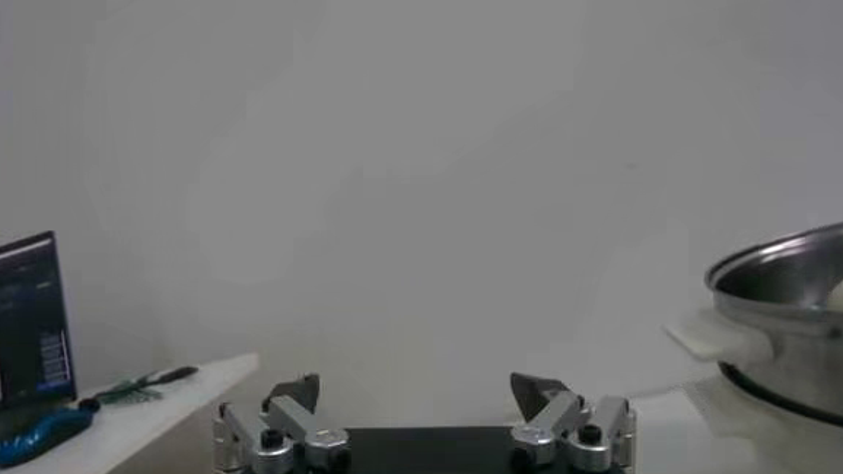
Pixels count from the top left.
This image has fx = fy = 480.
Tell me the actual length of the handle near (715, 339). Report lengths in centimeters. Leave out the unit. 7.1
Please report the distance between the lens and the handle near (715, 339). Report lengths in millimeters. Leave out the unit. 336
